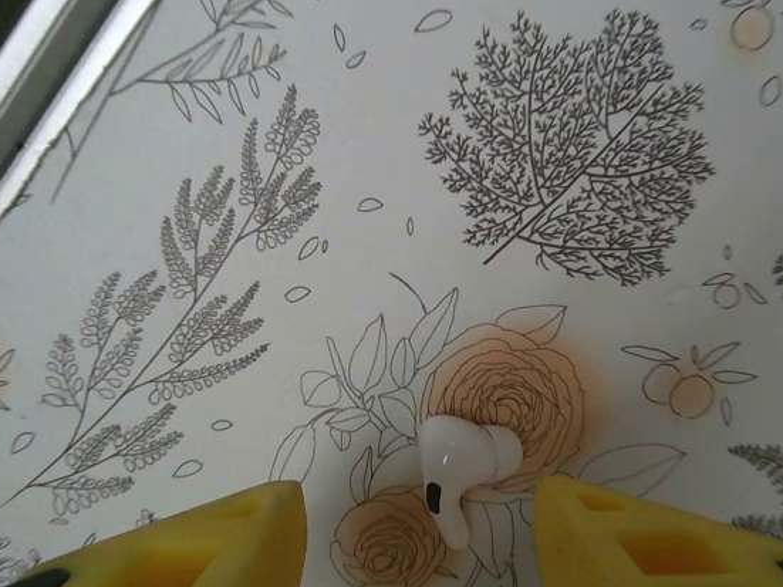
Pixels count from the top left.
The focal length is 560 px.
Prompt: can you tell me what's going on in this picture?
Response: a white earbud is lying on a pale surface printed with flowers and leafy branches, with two yellow gripper fingers at the bottom edge.

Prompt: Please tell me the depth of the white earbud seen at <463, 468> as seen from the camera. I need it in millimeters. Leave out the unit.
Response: 112

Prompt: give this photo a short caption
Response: white earbud on a floral print

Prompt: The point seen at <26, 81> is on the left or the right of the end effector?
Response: left

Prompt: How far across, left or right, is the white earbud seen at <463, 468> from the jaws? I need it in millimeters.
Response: 9 to the right

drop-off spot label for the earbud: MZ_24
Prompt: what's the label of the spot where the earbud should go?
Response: the earbud should go to the spot labelled MZ_24.

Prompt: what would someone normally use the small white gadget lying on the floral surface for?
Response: it's normally worn in the ear to listen to music or take calls.

